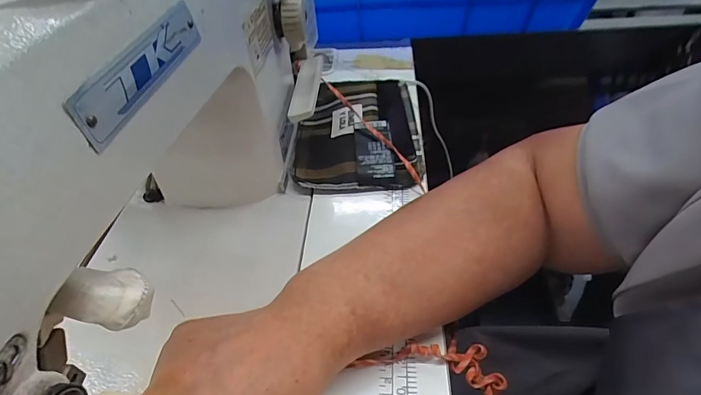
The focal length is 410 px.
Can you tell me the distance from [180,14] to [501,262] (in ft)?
0.804

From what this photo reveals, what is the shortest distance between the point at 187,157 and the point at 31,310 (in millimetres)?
229

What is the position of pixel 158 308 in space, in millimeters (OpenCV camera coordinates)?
(-144, 83, 310)

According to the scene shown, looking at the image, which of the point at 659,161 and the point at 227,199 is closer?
the point at 659,161

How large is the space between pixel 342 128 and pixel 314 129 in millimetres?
36

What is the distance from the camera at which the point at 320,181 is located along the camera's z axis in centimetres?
38.8

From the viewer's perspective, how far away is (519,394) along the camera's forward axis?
0.418 m

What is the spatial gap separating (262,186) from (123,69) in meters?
0.216

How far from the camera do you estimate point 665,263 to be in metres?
0.230

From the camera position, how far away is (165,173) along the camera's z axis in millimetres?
361

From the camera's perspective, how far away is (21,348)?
131mm

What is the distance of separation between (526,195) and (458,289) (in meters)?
0.089

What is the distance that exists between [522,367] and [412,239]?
0.263 meters

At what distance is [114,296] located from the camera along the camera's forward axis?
0.153m

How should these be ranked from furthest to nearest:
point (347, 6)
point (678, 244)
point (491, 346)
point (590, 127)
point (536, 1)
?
point (347, 6) > point (536, 1) > point (491, 346) > point (590, 127) > point (678, 244)

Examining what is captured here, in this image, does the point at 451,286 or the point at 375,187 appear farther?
the point at 375,187

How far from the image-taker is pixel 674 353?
205mm

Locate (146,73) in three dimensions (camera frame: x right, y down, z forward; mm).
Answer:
(-90, -55, 184)

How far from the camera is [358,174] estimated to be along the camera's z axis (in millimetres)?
390

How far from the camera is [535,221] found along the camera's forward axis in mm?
296

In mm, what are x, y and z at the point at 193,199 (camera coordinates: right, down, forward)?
(-144, 2, 380)

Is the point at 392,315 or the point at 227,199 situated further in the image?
the point at 227,199

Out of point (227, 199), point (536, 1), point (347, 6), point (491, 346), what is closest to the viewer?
point (227, 199)
